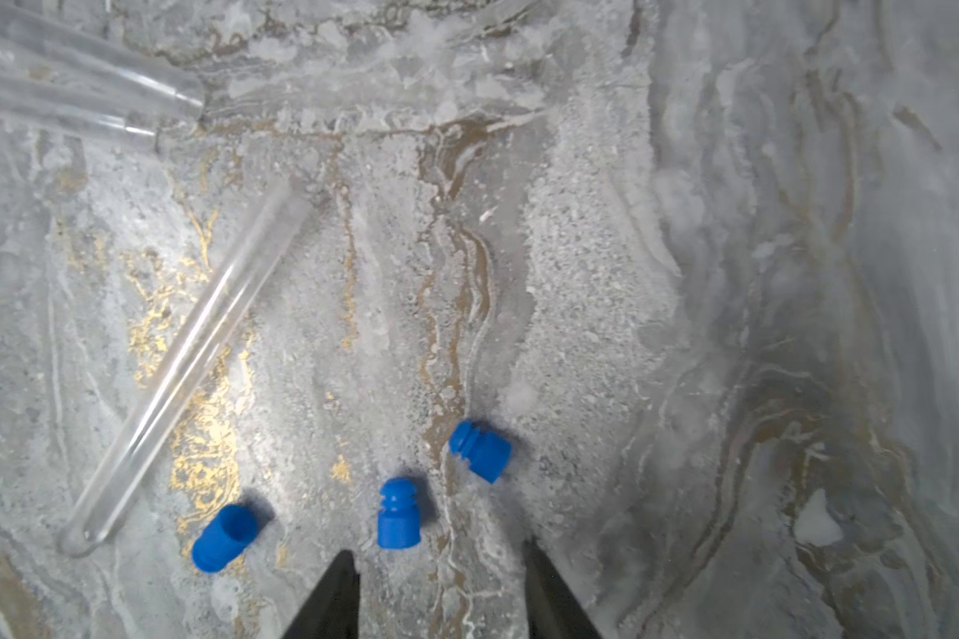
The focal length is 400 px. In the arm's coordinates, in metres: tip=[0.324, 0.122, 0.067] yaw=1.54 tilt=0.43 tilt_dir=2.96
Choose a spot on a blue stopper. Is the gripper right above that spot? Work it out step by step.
Blue stopper: at (398, 514)
Where the gripper would land: (437, 483)
Offset right in the picture: about -0.014 m
Offset up in the picture: about -0.006 m
Picture right, in the arm's axes = (cos(yaw), sin(yaw)) = (cos(1.54), sin(1.54)) = (0.031, 1.000)
Picture up, in the arm's axes = (-sin(yaw), cos(yaw)) = (-1.000, 0.031)
Move = offset right * picture right + offset up * picture up = -0.014 * (0.031, 1.000) + (-0.006) * (-1.000, 0.031) = (0.006, -0.014) m
Goal = tip + move = (0.324, 0.122) + (0.006, -0.014) = (0.330, 0.108) m
Length of the move = sqrt(0.006^2 + (-0.014)^2) = 0.015 m
Lined up (within 0.02 m)? 0.015 < 0.02, so yes
